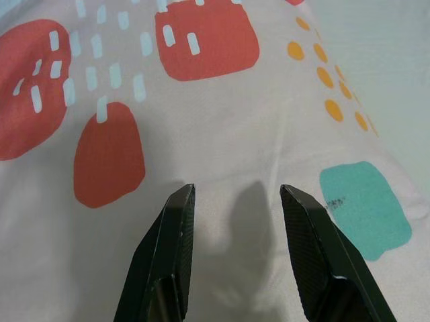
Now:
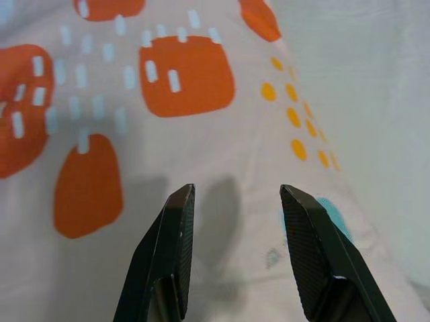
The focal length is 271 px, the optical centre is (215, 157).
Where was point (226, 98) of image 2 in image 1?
[250, 58]
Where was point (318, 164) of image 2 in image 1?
[356, 126]
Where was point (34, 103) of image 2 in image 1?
[51, 77]
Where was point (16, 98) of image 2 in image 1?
[33, 74]
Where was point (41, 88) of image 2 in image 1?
[58, 62]
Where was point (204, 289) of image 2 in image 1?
[236, 259]
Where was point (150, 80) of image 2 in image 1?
[168, 45]
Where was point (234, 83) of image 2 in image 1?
[257, 43]
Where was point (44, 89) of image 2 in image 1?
[60, 62]
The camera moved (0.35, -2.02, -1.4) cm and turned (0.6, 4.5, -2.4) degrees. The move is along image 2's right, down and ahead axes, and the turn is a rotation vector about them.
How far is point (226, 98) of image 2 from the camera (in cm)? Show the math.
Match in image 1: (250, 58)
Lens distortion: small
With the camera's turn undone = (250, 58) rotated by (-0.6, -4.5, 2.4) degrees = (232, 63)
Disparity in y = 63 - 98 = -35 px
Pixels from centre = 63 - 157 = -94 px
Depth = (focal length · move down - pixels from centre · move ahead) / disparity = (271 · (-2.02) - (-94) · (-1.4)) / (-35) = (-547.42 - 131.6) / (-35) = -679.02 / (-35) = 19.4 cm
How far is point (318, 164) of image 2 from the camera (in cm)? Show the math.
Match in image 1: (356, 126)
Lens distortion: small
With the camera's turn undone = (356, 126) rotated by (-0.6, -4.5, 2.4) degrees = (331, 135)
Disparity in y = 135 - 164 = -29 px
Pixels from centre = 135 - 157 = -22 px
Depth = (focal length · move down - pixels from centre · move ahead) / disparity = (271 · (-2.02) - (-22) · (-1.4)) / (-29) = (-547.42 - 30.8) / (-29) = -578.22 / (-29) = 19.9 cm
